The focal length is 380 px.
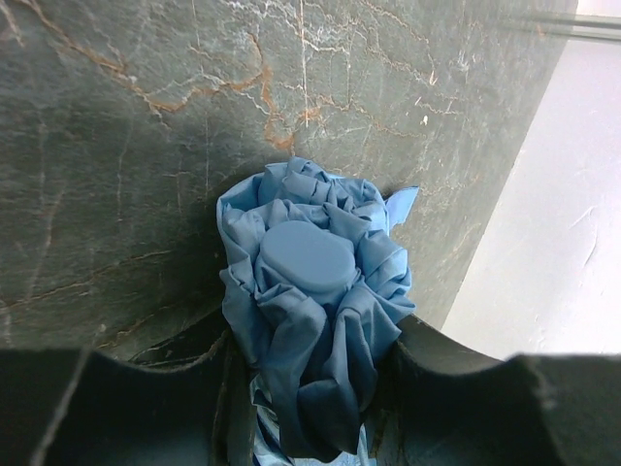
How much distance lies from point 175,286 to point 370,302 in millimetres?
66

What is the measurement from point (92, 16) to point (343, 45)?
90 mm

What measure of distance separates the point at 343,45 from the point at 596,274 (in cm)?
67.1

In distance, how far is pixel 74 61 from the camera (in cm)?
7.3

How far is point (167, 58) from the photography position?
0.288ft

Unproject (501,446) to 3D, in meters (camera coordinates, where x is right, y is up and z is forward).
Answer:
(0.019, -0.022, 0.039)

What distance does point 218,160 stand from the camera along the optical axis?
0.112 meters

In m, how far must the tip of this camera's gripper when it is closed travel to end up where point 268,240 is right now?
0.070

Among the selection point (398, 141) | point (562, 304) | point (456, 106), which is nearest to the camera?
point (398, 141)

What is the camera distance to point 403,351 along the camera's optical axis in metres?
0.076

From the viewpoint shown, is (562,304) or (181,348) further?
(562,304)

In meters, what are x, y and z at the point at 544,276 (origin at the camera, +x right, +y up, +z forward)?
(0.395, -0.073, 0.653)

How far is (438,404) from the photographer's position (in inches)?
1.96

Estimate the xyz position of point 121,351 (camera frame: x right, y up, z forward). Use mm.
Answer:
(-56, -34, 109)

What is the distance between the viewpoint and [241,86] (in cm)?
10.8

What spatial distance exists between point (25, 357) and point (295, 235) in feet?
0.180

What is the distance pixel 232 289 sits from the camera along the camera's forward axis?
8.1cm

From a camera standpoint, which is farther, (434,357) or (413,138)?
(413,138)

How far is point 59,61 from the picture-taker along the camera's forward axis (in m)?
0.071

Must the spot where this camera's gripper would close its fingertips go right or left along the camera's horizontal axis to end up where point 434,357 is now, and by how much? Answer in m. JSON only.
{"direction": "right", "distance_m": 0.024}

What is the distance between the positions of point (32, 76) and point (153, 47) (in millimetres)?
26

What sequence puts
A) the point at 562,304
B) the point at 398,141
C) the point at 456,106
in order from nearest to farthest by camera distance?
the point at 398,141 < the point at 456,106 < the point at 562,304

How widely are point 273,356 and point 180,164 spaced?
57 mm

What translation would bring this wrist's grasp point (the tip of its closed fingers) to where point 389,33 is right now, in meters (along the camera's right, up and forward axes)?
(0.034, 0.106, 0.014)

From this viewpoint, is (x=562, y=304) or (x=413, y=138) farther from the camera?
(x=562, y=304)

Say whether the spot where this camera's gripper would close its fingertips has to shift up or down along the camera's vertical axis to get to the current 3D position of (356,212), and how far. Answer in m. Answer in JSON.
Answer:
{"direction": "up", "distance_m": 0.025}

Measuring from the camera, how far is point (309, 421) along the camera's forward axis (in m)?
0.080
